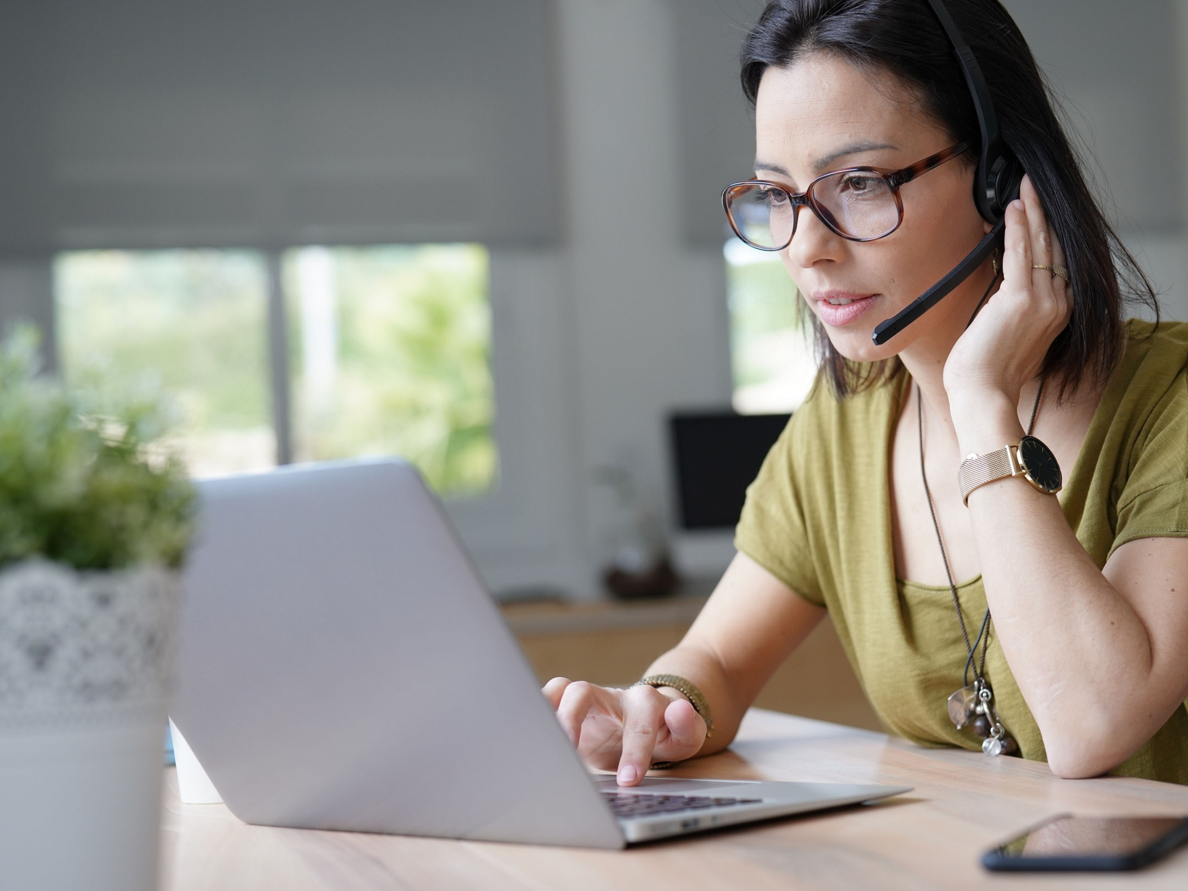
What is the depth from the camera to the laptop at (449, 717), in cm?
65.8
